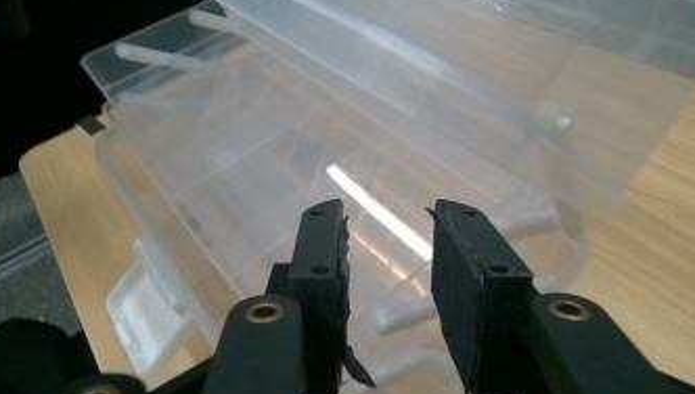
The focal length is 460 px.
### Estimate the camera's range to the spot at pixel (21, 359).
Looks like 37.1 cm.

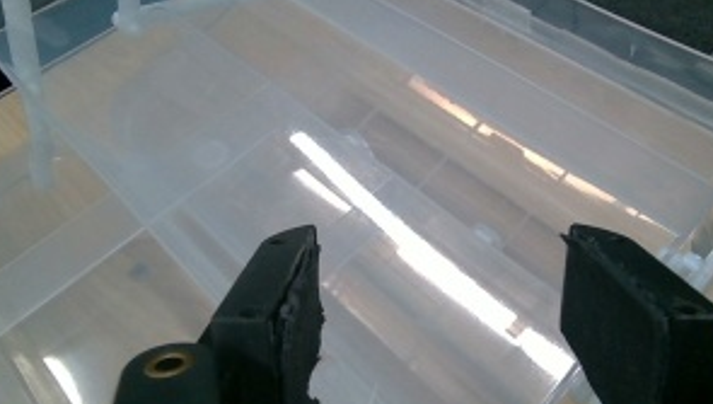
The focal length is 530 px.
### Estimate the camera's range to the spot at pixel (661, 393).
Looks like 6.7 cm.

